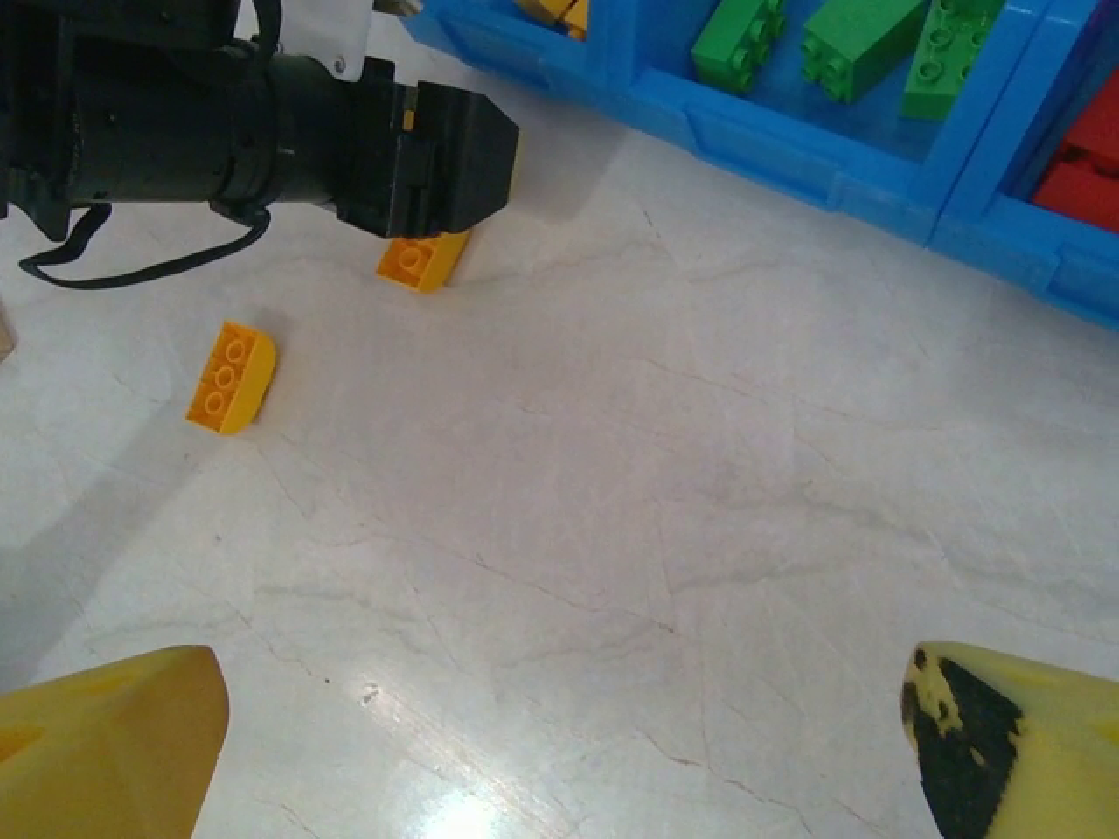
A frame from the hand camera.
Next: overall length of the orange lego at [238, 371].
Approx. 63 mm
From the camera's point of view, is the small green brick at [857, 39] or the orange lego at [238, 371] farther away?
The orange lego
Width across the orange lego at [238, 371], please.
Approx. 39 mm
